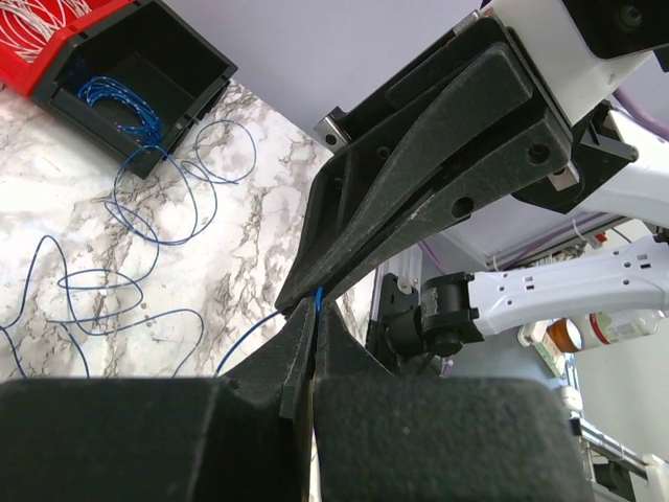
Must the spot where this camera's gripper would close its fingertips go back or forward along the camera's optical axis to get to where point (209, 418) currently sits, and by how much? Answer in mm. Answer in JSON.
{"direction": "back", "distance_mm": 115}

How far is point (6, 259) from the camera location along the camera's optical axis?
0.34 m

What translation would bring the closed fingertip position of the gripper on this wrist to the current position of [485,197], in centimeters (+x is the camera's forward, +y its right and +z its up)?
(1.0, 6.4, 4.2)

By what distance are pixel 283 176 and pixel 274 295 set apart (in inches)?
7.35

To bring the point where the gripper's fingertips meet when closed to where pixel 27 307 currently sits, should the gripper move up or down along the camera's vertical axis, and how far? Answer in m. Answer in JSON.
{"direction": "down", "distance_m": 0.024}

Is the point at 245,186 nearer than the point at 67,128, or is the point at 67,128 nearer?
the point at 67,128

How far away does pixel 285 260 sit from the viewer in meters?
0.53

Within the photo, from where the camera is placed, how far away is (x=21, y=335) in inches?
12.83

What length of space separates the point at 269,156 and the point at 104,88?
0.707 ft

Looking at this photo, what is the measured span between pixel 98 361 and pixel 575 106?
387mm

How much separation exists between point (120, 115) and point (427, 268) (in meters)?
0.51

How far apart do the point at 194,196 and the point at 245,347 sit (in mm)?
187

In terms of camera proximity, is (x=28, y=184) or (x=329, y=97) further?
(x=329, y=97)

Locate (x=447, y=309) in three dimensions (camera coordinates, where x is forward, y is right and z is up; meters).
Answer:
(0.480, 0.129, -0.062)

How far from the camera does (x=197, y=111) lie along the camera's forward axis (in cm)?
43.1

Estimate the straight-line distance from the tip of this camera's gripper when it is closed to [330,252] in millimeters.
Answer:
22

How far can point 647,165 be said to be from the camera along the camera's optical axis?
0.26m

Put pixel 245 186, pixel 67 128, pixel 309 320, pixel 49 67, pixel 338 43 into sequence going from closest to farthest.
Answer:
pixel 309 320 → pixel 49 67 → pixel 67 128 → pixel 245 186 → pixel 338 43

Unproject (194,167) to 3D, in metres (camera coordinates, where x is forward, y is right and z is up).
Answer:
(0.497, -0.174, 0.107)

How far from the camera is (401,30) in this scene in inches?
21.92

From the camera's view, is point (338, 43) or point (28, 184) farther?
point (338, 43)

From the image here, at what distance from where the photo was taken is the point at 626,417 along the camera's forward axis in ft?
3.85

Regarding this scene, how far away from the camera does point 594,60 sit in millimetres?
144

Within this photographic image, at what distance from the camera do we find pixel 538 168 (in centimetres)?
15.2

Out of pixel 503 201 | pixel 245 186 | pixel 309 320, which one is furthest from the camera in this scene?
pixel 503 201

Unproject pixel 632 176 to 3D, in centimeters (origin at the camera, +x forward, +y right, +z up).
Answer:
(26.3, 19.2, 5.2)

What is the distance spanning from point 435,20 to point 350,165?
1.524ft
